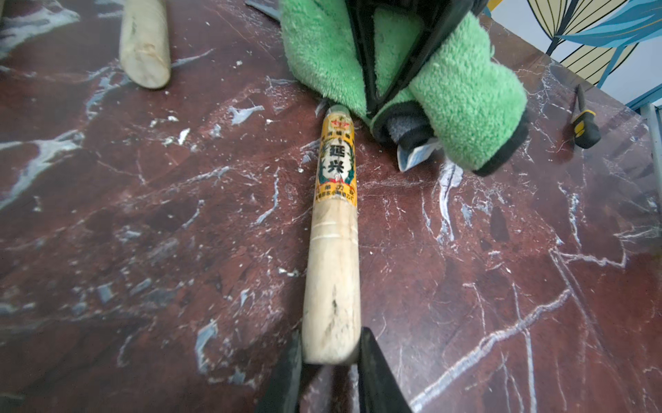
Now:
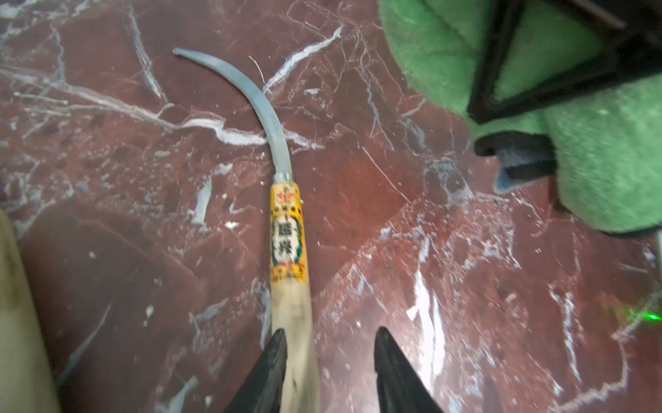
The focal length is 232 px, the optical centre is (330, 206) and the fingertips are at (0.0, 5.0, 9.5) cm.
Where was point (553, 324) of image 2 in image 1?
[559, 204]
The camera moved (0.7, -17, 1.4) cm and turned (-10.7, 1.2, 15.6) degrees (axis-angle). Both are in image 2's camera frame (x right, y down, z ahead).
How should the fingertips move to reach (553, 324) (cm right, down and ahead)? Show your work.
In image 1: (559, 204)
Lens distortion: small
Without the rotation = (559, 204) rotated by (10.7, -1.2, -15.6) degrees = (544, 98)
Parallax in y = 98 − 324 = -226 px
Pixels from centre = 98 − 206 = -108 px
Depth = (focal length × move down − pixels from centre × move ahead) ÷ parallax = (232 × (-17) − (-108) × 1.4) ÷ (-226) = (-3944 − (-151.2)) ÷ (-226) = -3792.8 ÷ (-226) = 16.8 cm
Right of the camera ≈ 16.2 cm
Down from the camera ≈ 8.1 cm
Offset = (right, down, depth) − fingertips = (16.2, 8.1, 16.8) − (0.0, 5.0, 9.5) = (16.2, 3.1, 7.3) cm
Between the fingers? no
